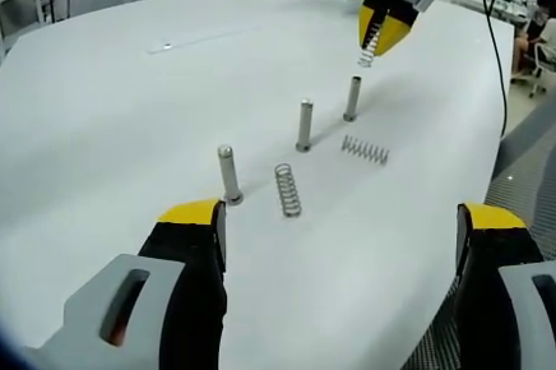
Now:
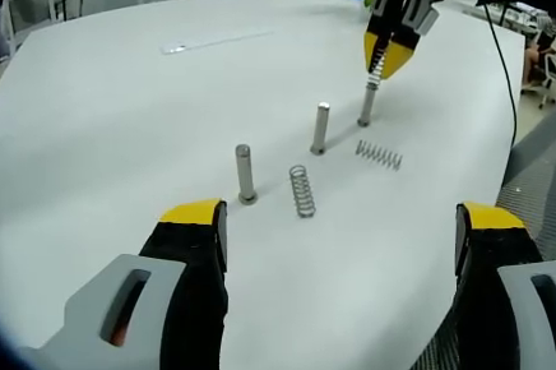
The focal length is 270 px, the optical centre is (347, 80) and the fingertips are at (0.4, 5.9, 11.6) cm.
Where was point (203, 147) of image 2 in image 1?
[188, 148]
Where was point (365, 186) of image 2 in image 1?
[352, 184]
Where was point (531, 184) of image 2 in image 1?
[521, 177]
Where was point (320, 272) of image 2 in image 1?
[309, 272]
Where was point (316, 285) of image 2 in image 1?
[305, 285]
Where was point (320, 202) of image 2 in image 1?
[306, 201]
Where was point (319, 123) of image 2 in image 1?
[303, 119]
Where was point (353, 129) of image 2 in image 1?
[339, 124]
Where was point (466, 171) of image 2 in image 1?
[456, 166]
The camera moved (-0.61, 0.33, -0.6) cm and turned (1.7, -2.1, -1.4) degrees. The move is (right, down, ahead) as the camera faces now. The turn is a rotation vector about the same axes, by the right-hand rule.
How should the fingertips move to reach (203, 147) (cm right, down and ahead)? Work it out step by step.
Same point in image 1: (188, 148)
Lens distortion: too large to triangulate
Depth ≈ 25.2 cm
Right of the camera ≈ -15.4 cm
Down from the camera ≈ 7.1 cm
Offset = (right, down, depth) - fingertips = (-15.4, 7.1, 25.2) - (0.4, 5.9, 11.6) = (-15.8, 1.2, 13.6) cm
Would closing now pinch that exact spot? no
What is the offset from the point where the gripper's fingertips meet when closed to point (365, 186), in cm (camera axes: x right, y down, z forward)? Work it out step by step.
Same point in image 1: (352, 184)
Lens distortion: small
With the camera's turn undone = (352, 184) rotated by (-1.7, 2.1, 1.4) degrees = (359, 194)
Parallax in y = 194 - 186 = 8 px, too small to triangulate
Depth ≈ 24.7 cm
Right of the camera ≈ 1.7 cm
Down from the camera ≈ 10.3 cm
Offset = (right, down, depth) - fingertips = (1.7, 10.3, 24.7) - (0.4, 5.9, 11.6) = (1.3, 4.4, 13.1) cm
Would closing now pinch that exact spot? no
